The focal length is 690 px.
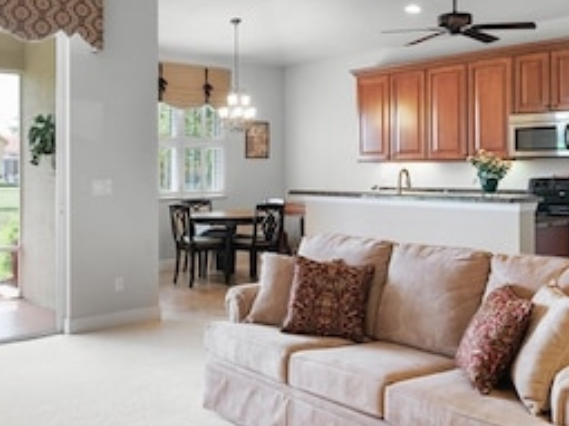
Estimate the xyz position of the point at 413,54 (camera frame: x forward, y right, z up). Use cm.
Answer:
(865, 163, 203)

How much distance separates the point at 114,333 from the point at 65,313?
15.5 inches

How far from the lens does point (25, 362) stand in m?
4.42

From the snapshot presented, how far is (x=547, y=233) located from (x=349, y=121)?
377 centimetres

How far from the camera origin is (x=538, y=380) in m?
2.40

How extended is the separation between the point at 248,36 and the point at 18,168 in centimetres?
395

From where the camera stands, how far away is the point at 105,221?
523 centimetres

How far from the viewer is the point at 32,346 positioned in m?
4.78

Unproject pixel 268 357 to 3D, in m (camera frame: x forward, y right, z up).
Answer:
(3.21, -0.08, -0.66)

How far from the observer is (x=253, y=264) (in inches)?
294

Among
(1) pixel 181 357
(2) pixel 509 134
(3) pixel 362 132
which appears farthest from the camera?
(3) pixel 362 132

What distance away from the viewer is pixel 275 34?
829 centimetres

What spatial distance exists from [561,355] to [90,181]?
3704 millimetres

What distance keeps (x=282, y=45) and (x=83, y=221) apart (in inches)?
184

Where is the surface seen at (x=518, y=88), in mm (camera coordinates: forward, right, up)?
(7328, 2483, 1347)

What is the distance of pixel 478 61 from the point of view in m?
7.66

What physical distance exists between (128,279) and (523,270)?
3332mm

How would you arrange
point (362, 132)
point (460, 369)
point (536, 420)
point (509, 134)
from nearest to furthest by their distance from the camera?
point (536, 420)
point (460, 369)
point (509, 134)
point (362, 132)

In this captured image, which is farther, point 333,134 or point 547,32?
point 333,134

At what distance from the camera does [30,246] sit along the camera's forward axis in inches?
216

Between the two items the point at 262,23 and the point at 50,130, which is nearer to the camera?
the point at 50,130

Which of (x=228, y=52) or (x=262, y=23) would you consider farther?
(x=228, y=52)

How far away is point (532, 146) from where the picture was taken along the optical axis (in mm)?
7165
